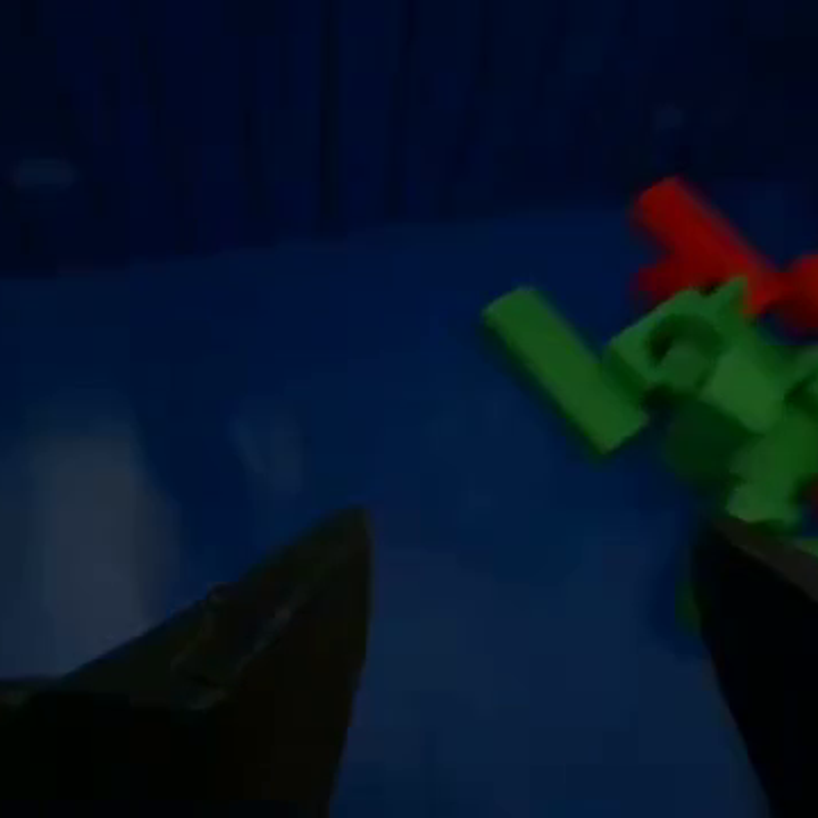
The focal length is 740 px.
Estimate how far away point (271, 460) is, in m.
0.307
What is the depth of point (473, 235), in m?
0.381
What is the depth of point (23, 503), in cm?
28.0
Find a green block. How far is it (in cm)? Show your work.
Location: (526, 321)
Opposite edges: (501, 297), (629, 439)
Size in the image = sqrt((629 - 501)^2 + (439 - 297)^2) = 191 px
Actual size ≈ 8.9 cm
Depth = focal length * actual size / size in the image = 740 * 8.9 / 191 = 34.5 cm
